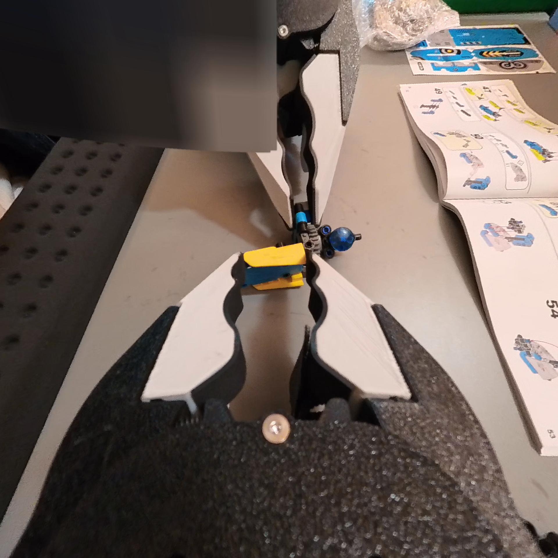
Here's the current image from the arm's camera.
Prompt: How far apart are the open instruction booklet at [498, 241] and the plastic bag at [404, 21] in real space, point to point in inches? Tell me briefly.
Response: 12.1 in or so.

Prompt: i need the depth for the open instruction booklet at [498, 241]
Answer in inches. Tell me briefly.
Response: Roughly 6.9 in.

Prompt: Tell me the distance from the viewpoint to the dark blue dome at [341, 240]. Answer in inches. Tell me briefly.
Response: Maybe 6.1 in.

Prompt: Let me know the depth of the sticker sheet at [480, 54]. Answer in inches. Tell me briefly.
Response: The sticker sheet at [480, 54] sits about 12.3 in away.

Prompt: Taking pixel [488, 314] as the reference, how far behind it is the plastic bag at [404, 21] in depth in inches? Tell me briefly.
Response: 4.9 in behind.

Prompt: How far is the sticker sheet at [480, 54] located from the dark blue dome at [341, 240] in inches? Tell me briefly.
Response: About 15.3 in apart.

Prompt: How far does the camera sit from the black perforated mat at [60, 226] in inches? Tell me briefly.
Response: Approximately 7.3 in.

Prompt: So is pixel [72, 254] further from the camera than 10 in, would you say? (Y/N)
Response: N

